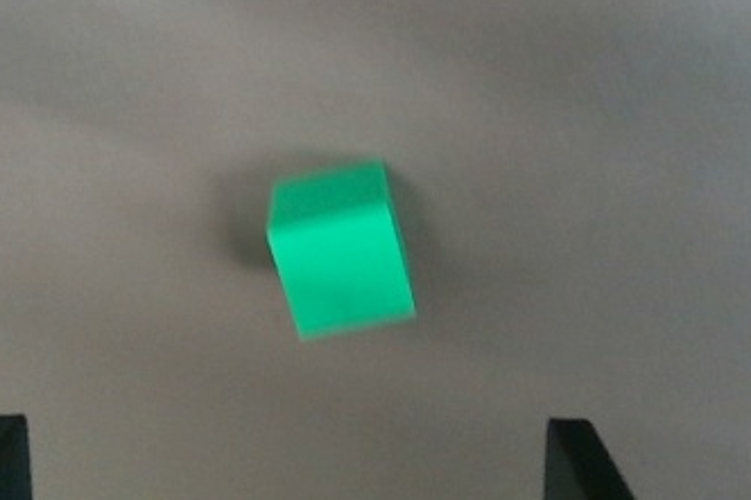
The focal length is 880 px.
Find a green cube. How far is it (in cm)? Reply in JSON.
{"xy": [333, 236], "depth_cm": 23.0}
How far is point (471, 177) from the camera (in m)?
0.264
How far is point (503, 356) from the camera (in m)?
0.287
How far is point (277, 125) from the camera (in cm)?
25.6
